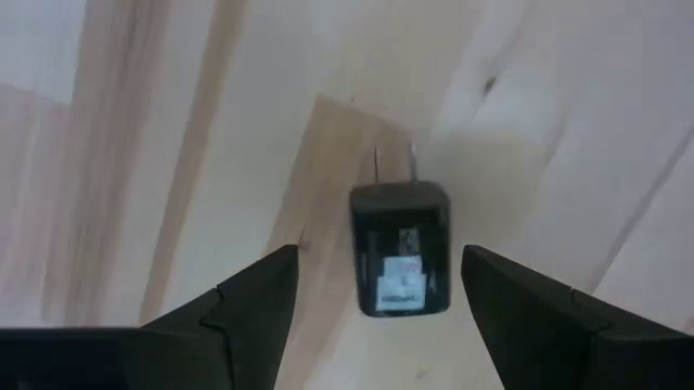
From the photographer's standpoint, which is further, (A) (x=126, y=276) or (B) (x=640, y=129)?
(A) (x=126, y=276)

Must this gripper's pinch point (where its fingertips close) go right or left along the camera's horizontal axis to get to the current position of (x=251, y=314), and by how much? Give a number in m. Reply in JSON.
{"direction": "left", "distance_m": 0.029}

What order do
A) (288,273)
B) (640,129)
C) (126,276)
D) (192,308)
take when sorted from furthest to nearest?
(126,276), (640,129), (288,273), (192,308)

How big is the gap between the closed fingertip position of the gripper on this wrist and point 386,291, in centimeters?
1.2

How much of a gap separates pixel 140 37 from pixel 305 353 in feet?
0.471

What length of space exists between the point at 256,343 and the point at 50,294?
0.466ft

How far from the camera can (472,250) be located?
0.101 m

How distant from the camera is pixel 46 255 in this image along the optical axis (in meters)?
0.150

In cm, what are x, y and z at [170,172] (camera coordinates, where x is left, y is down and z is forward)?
(7.0, -1.0, 13.8)

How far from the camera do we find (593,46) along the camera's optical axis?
121 mm

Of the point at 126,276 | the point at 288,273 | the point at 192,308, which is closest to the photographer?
the point at 192,308

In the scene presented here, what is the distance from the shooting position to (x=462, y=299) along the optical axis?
14.8 centimetres

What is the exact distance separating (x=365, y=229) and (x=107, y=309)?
0.424ft

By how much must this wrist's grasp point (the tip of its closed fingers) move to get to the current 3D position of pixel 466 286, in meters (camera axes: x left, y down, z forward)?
(-0.025, 0.008, -0.005)

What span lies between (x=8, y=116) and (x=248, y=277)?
0.133 m

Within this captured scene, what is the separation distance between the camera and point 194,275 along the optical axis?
0.149 m

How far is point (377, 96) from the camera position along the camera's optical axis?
12.8cm

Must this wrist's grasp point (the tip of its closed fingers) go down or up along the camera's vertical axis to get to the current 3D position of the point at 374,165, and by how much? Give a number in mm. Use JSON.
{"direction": "up", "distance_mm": 31}

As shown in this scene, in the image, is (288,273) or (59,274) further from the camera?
(59,274)

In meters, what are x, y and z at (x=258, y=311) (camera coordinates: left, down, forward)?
(0.018, 0.023, 0.072)

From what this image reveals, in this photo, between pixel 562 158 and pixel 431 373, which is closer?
pixel 562 158

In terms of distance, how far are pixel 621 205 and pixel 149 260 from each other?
193 millimetres

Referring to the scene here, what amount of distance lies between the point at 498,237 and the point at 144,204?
0.472ft

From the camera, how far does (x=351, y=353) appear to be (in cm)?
15.7

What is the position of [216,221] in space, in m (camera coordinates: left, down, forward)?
(0.054, 0.010, 0.143)

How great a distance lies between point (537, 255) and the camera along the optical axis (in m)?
0.141

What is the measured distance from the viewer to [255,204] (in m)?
0.140
